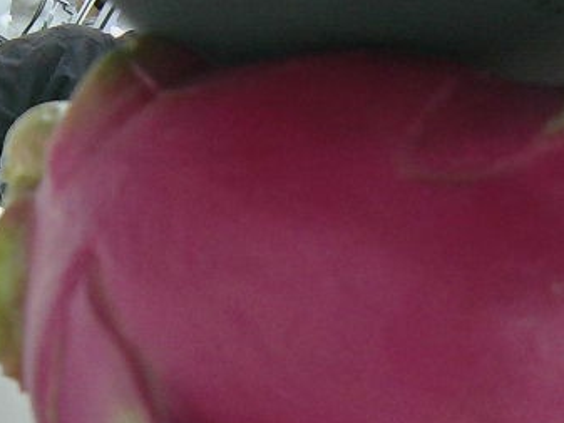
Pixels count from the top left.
* **the spot at pixel (151, 191) camera depth:** 8.5 cm
* **the spot at pixel (74, 102) or the spot at pixel (243, 370) farther away:** the spot at pixel (74, 102)
* **point-to-point distance the spot at pixel (315, 415)–the spot at pixel (74, 102):** 4.9 cm
* **depth to the spot at pixel (345, 154):** 7.9 cm
* **the spot at pixel (327, 97) depth from viewpoint:** 8.3 cm
